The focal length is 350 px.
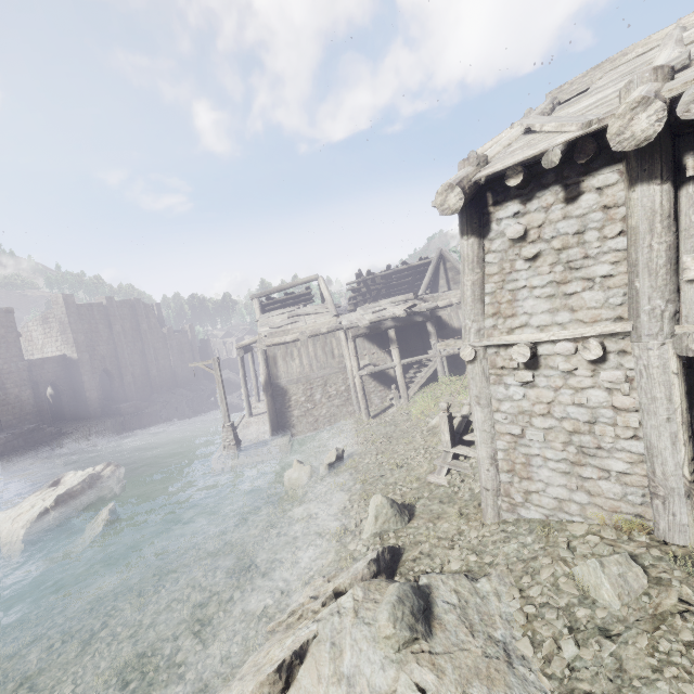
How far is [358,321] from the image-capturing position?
18.4 m

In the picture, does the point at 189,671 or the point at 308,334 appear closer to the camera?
the point at 189,671

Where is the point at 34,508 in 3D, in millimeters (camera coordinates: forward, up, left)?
(13570, -6297, 12234)

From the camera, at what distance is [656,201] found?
457 cm

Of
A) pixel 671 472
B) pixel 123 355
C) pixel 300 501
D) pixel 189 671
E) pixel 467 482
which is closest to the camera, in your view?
pixel 671 472

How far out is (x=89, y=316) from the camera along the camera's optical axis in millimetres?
37031

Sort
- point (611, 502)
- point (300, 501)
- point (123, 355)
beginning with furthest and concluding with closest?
1. point (123, 355)
2. point (300, 501)
3. point (611, 502)

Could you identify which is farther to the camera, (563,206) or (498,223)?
(498,223)

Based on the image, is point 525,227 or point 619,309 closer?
point 619,309

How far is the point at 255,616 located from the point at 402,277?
78.0ft

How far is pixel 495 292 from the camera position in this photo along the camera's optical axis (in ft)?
21.0

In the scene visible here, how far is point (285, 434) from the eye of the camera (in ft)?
66.1

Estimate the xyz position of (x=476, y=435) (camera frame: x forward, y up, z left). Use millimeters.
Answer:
(6914, -1761, -2582)

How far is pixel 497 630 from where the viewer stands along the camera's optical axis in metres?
4.73

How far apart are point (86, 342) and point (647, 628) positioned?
4470cm

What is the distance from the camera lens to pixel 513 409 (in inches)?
252

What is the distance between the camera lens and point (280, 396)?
67.4 ft

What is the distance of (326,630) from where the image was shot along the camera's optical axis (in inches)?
202

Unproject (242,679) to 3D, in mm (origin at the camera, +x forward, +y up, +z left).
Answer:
(5312, -5088, 1602)

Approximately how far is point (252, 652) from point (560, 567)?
551 centimetres

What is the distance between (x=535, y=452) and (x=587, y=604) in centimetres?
225

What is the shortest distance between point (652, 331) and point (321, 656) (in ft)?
20.9

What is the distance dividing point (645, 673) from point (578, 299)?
4.57 m
